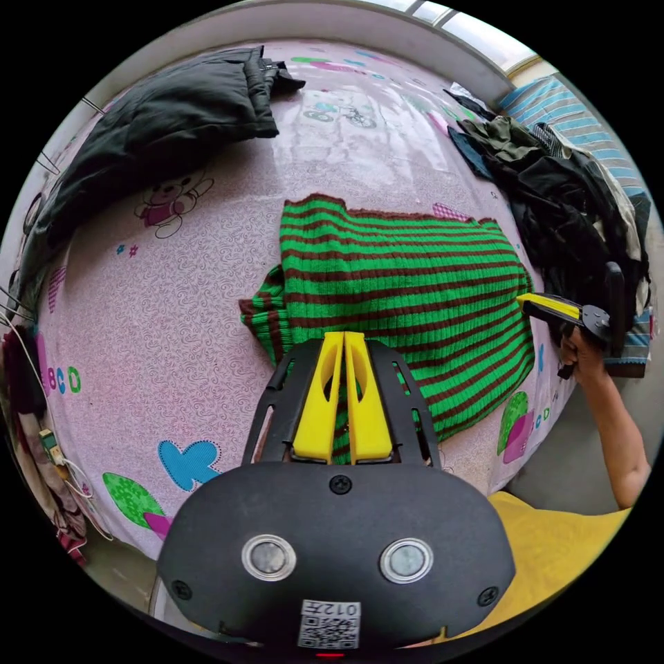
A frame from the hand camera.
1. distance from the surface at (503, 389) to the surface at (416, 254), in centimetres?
22.5 cm
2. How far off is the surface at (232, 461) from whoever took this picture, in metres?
0.194 m
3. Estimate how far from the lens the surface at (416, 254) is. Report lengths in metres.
0.190 m
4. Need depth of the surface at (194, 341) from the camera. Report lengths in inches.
7.3 in
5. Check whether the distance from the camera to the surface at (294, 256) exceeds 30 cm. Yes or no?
No
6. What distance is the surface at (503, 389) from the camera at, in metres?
0.209 m
